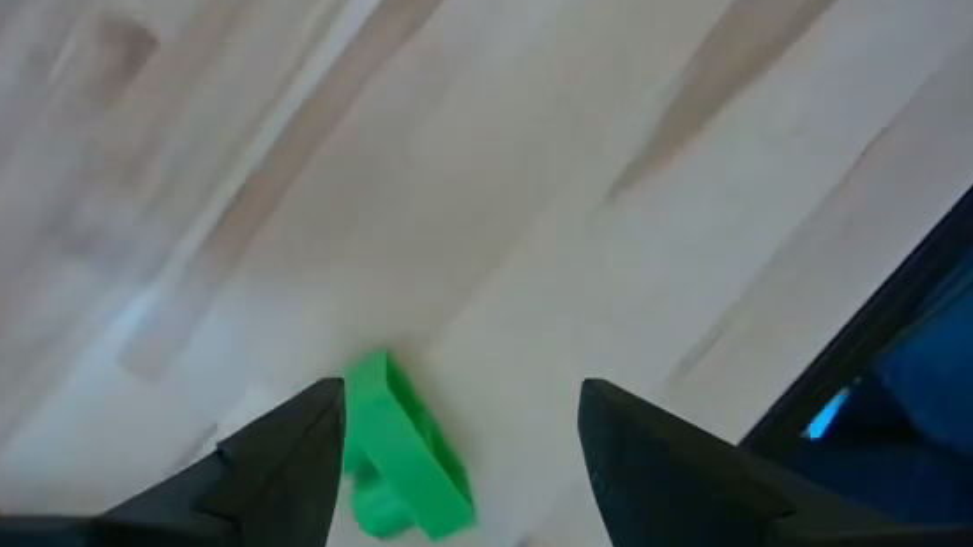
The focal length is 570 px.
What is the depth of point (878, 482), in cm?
26.8
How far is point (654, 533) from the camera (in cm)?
8.0
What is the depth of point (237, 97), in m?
0.182
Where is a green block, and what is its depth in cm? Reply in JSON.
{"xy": [401, 461], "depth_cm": 19.0}
